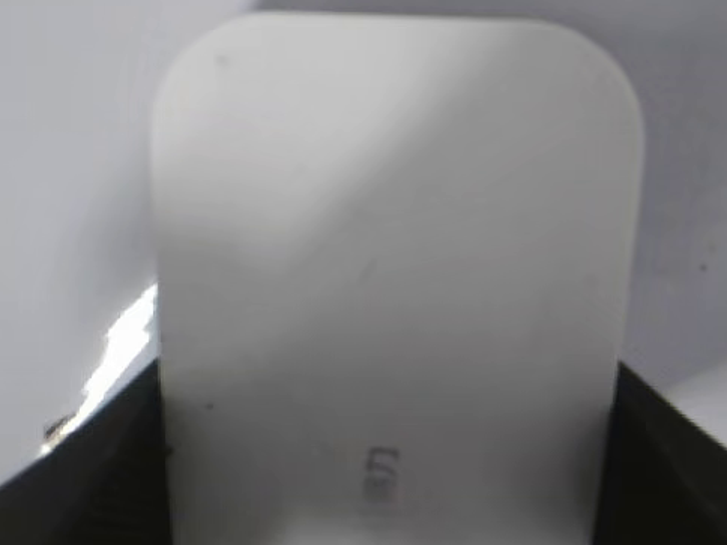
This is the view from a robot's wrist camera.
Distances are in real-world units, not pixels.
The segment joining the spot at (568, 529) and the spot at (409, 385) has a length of 30 millimeters.
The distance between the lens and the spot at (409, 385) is 97 millimeters.
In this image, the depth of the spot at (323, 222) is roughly 91 millimeters.
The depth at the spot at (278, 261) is 93 millimeters.
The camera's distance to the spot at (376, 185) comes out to 89 millimeters.
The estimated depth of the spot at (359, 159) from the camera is 88 millimeters.
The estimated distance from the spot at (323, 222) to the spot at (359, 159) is 9 millimeters.
